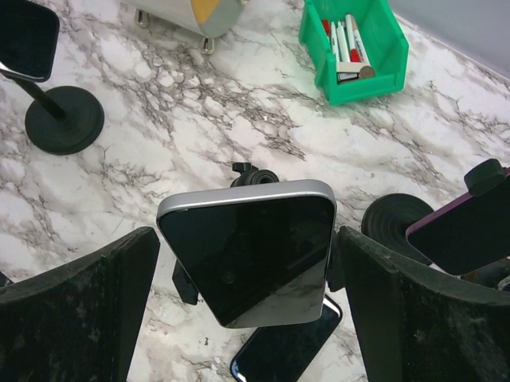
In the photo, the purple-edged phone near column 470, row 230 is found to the right of the gripper.
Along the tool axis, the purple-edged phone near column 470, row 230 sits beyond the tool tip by 0.056m.
